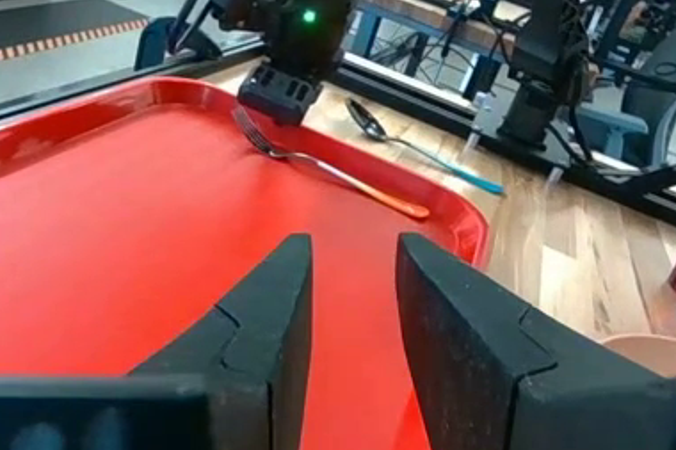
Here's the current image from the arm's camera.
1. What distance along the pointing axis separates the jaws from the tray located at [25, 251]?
approx. 8.1 inches
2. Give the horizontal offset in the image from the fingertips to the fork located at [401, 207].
right by 2.9 inches
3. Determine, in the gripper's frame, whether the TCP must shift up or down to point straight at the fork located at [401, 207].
down
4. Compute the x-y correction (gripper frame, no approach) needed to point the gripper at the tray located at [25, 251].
left by 7.1 inches, down by 4.4 inches
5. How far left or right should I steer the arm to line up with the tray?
left by 7.1 inches
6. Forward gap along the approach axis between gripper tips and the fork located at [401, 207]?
approx. 15.1 inches
